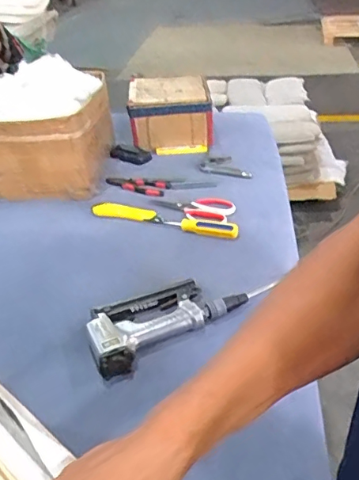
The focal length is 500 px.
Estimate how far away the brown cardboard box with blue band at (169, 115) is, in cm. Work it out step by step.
Endpoints: (128, 114), (212, 114)
Physical span ≈ 22.9 cm
Apparent span = 212 − 128 = 84 px
Distance = focal length × physical span / apparent span = 500 × 22.9 / 84 = 136.3 cm
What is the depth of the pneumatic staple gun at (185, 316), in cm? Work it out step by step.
Endpoints: (89, 340), (279, 280)
Physical span ≈ 31.9 cm
Apparent span = √((279 − 89)² + (340 − 280)²) = 199 px
Distance = focal length × physical span / apparent span = 500 × 31.9 / 199 = 80.2 cm
